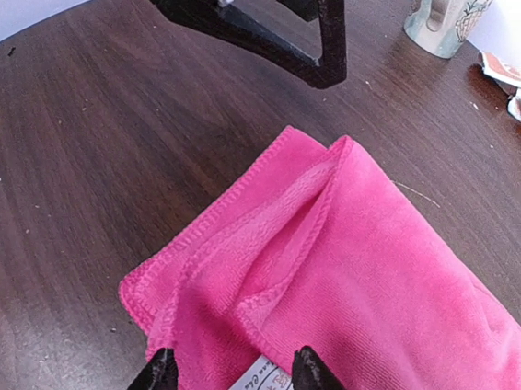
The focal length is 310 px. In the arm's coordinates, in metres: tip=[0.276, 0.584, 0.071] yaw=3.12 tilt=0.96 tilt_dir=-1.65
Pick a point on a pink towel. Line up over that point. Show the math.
Pink towel: pixel (313, 254)
Where the gripper would land: (229, 362)
Offset right in the image ~ 0.041 m
Offset up in the image ~ 0.050 m
Image right, in the arm's axes = (cos(yaw), sin(yaw)) = (cos(3.12), sin(3.12)) = (-1.000, 0.022)
Image up, in the arm's axes = (-sin(yaw), cos(yaw)) = (-0.022, -1.000)
Move = offset right * image right + offset up * image up = 0.041 * (-1.000, 0.022) + 0.050 * (-0.022, -1.000) = (-0.042, -0.049) m
Goal = tip + move = (0.276, 0.584) + (-0.042, -0.049) = (0.234, 0.535) m
Length of the move = sqrt((-0.042)**2 + (-0.049)**2) = 0.065 m
Lined up already (within 0.02 m)? 0.065 >= 0.02, so no
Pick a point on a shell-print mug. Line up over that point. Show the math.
Shell-print mug: pixel (442, 31)
Where the gripper would land: (229, 362)
Offset right in the image ~ 0.237 m
Offset up in the image ~ 0.285 m
Image right, in the arm's axes = (cos(yaw), sin(yaw)) = (cos(3.12), sin(3.12)) = (-1.000, 0.022)
Image up, in the arm's axes = (-sin(yaw), cos(yaw)) = (-0.022, -1.000)
Move = offset right * image right + offset up * image up = 0.237 * (-1.000, 0.022) + 0.285 * (-0.022, -1.000) = (-0.243, -0.280) m
Goal = tip + move = (0.276, 0.584) + (-0.243, -0.280) = (0.033, 0.304) m
Length of the move = sqrt((-0.243)**2 + (-0.280)**2) = 0.371 m
Lined up already (within 0.02 m)? 0.371 >= 0.02, so no
